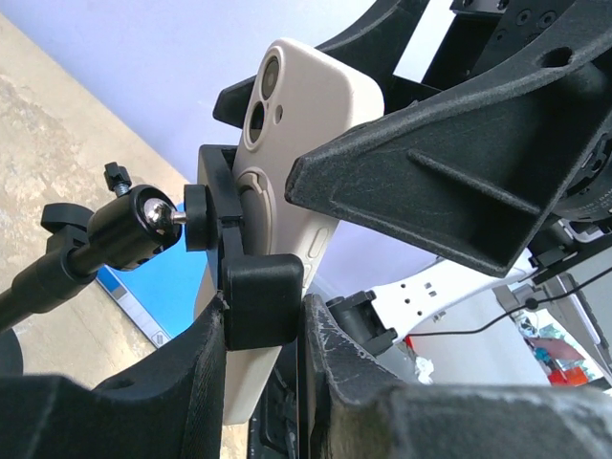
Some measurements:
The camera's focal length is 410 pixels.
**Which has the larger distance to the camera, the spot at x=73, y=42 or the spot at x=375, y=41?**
spot at x=73, y=42

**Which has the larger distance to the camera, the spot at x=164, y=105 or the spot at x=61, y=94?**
spot at x=164, y=105

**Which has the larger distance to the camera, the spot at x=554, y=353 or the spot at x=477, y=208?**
spot at x=554, y=353

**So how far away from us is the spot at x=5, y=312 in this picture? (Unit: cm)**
18.9

